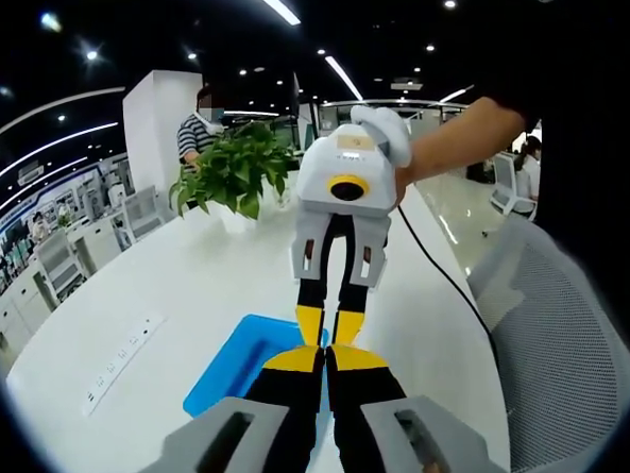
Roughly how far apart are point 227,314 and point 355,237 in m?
0.302

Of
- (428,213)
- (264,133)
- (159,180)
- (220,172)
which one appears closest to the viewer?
(220,172)

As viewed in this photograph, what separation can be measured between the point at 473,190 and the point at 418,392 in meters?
4.879

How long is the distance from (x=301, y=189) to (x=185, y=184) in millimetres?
559

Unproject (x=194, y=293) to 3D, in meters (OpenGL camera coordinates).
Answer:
(-0.266, -0.124, -0.432)

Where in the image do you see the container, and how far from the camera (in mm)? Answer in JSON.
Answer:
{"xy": [239, 361], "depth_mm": 259}

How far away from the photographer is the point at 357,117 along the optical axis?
0.502 ft

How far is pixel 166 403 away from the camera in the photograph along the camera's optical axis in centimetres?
19.3

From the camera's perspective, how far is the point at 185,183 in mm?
571

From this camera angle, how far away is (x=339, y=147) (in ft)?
0.446

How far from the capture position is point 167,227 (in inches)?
35.52

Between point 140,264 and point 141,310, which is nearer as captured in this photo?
point 141,310

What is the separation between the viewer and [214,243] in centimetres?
66.3

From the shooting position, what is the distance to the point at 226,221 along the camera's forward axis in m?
0.711

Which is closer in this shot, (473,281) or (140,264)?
(473,281)

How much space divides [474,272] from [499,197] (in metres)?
2.005

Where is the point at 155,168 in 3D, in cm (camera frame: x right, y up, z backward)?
(-222.7, 96.4, -244.8)

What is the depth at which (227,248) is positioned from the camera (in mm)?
621
